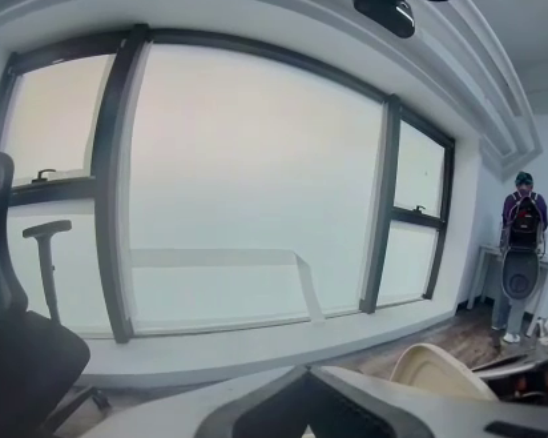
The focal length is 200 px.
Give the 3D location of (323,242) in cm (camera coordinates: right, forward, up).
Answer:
(32.5, 127.7, -15.1)

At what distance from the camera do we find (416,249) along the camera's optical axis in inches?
61.33

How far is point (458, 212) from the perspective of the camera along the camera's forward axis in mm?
1497

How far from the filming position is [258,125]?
1137mm

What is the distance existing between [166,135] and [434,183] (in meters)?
2.099

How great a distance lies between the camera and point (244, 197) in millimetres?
1129

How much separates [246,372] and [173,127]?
1284 mm

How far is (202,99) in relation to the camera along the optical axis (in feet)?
3.441

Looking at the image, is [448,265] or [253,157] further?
[448,265]

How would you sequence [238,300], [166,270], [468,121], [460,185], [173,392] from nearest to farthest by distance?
1. [173,392]
2. [166,270]
3. [238,300]
4. [468,121]
5. [460,185]

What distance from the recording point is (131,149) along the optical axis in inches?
37.72

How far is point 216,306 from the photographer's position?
1096 millimetres

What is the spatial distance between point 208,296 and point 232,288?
0.146 m

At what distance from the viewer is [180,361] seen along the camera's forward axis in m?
0.769

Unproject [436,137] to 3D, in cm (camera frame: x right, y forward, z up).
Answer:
(144.5, 149.5, 83.4)

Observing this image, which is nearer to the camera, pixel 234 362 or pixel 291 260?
pixel 234 362

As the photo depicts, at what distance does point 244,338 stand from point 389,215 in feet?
4.245

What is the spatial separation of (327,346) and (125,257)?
120.0cm

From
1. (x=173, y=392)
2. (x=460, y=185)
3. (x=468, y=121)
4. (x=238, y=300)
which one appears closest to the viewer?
(x=173, y=392)

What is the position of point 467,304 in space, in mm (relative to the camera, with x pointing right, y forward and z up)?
(2184, 1498, -859)

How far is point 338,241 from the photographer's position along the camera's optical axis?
1312 millimetres

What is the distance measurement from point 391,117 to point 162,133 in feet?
4.880

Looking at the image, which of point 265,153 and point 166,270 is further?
point 265,153
